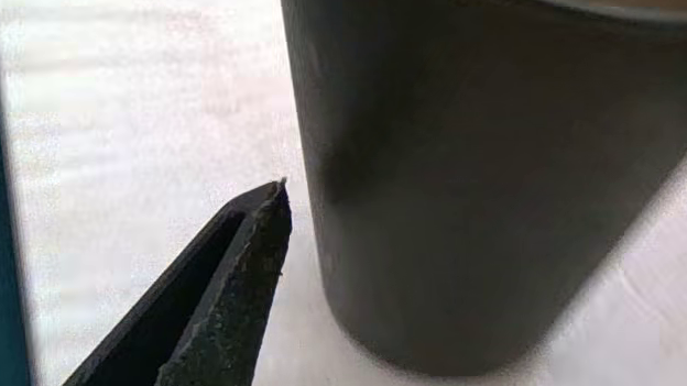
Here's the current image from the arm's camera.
**Question:** distance from camera to point (104, 197) (inches)?
**Answer:** About 7.7 inches from the camera.

**Question:** distance from camera to point (514, 63) (inches)?
**Answer:** About 2.9 inches from the camera.

**Question:** distance from camera to point (156, 158) (inches)?
**Answer:** About 8.0 inches from the camera.

**Question:** distance from camera to point (592, 364) (inches)?
**Answer:** About 6.7 inches from the camera.

**Question:** distance from camera to point (188, 324) (inches)?
**Answer:** About 3.5 inches from the camera.

